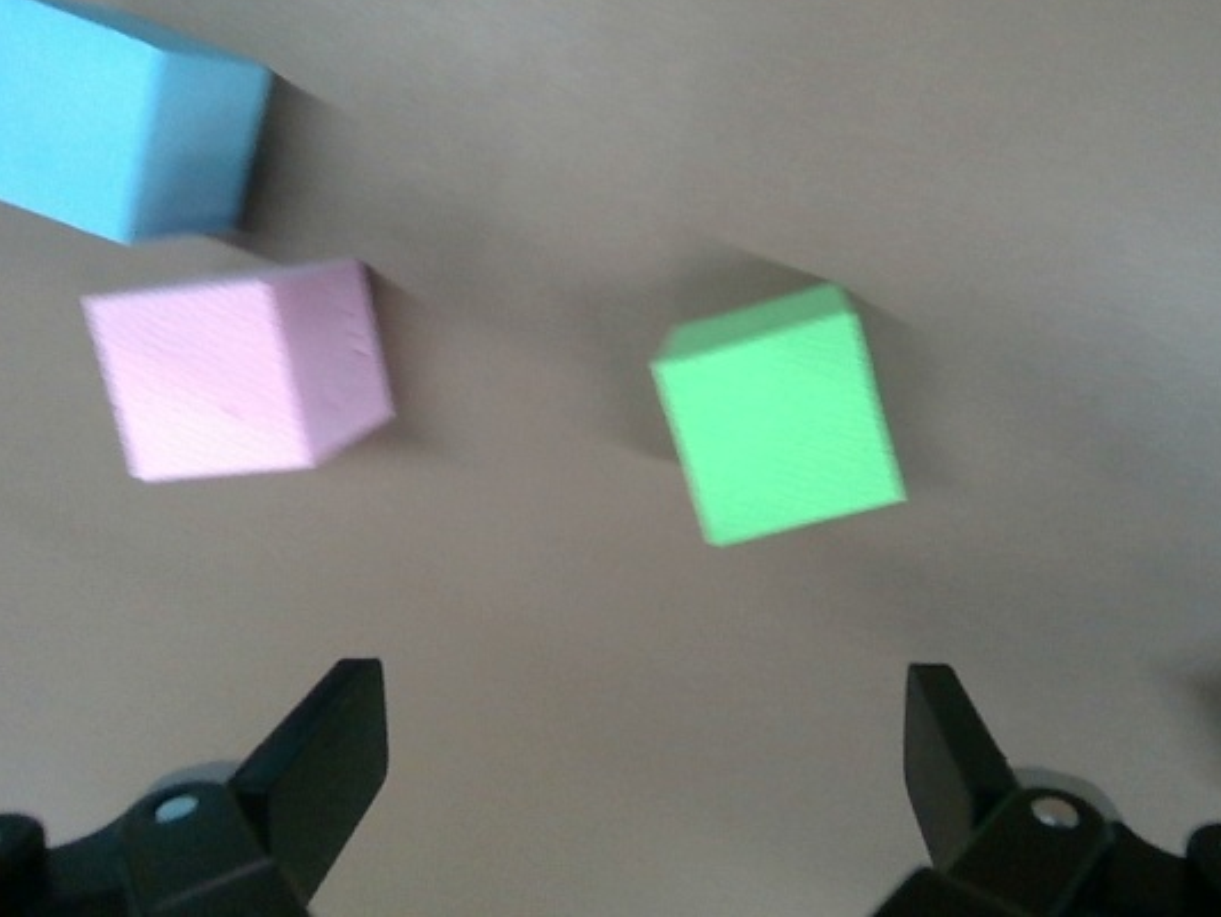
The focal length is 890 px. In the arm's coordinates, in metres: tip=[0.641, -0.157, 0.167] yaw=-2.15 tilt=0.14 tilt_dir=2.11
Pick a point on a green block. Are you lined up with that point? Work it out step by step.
Green block: pixel (778, 410)
Going straight down, the gripper lands at: (688, 503)
Gap right in the picture ≈ 0.027 m
Gap up in the picture ≈ 0.030 m
Picture right, in the arm's axes = (cos(yaw), sin(yaw)) = (cos(-2.15), sin(-2.15)) = (-0.547, -0.837)
Picture up, in the arm's axes = (-sin(yaw), cos(yaw)) = (0.837, -0.547)
Move = gap right × picture right + gap up × picture up = 0.027 × (-0.547, -0.837) + 0.030 × (0.837, -0.547) = (0.010, -0.039) m
Target = tip + move = (0.641, -0.157) + (0.010, -0.039) = (0.651, -0.196) m
Distance to move = √(0.010² + (-0.039)²) = 0.040 m
Lined up (within 0.02 m)? 0.040 ≥ 0.02, so no
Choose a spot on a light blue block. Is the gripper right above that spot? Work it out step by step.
Light blue block: pixel (106, 108)
Going straight down, the gripper lands at: (688, 503)
Gap right in the picture ≈ -0.170 m
Gap up in the picture ≈ 0.121 m
Picture right, in the arm's axes = (cos(yaw), sin(yaw)) = (cos(-2.15), sin(-2.15)) = (-0.547, -0.837)
Picture up, in the arm's axes = (-sin(yaw), cos(yaw)) = (0.837, -0.547)
Move = gap right × picture right + gap up × picture up = -0.170 × (-0.547, -0.837) + 0.121 × (0.837, -0.547) = (0.194, 0.076) m
Target = tip + move = (0.641, -0.157) + (0.194, 0.076) = (0.835, -0.081) m
Distance to move = √(0.194² + 0.076²) = 0.208 m
Lined up (within 0.02 m)? 0.208 ≥ 0.02, so no
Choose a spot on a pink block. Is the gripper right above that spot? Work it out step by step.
Pink block: pixel (238, 371)
Going straight down, the gripper lands at: (688, 503)
Gap right in the picture ≈ -0.139 m
Gap up in the picture ≈ 0.041 m
Picture right, in the arm's axes = (cos(yaw), sin(yaw)) = (cos(-2.15), sin(-2.15)) = (-0.547, -0.837)
Picture up, in the arm's axes = (-sin(yaw), cos(yaw)) = (0.837, -0.547)
Move = gap right × picture right + gap up × picture up = -0.139 × (-0.547, -0.837) + 0.041 × (0.837, -0.547) = (0.110, 0.094) m
Target = tip + move = (0.641, -0.157) + (0.110, 0.094) = (0.751, -0.063) m
Distance to move = √(0.110² + 0.094²) = 0.145 m
Lined up (within 0.02 m)? 0.145 ≥ 0.02, so no
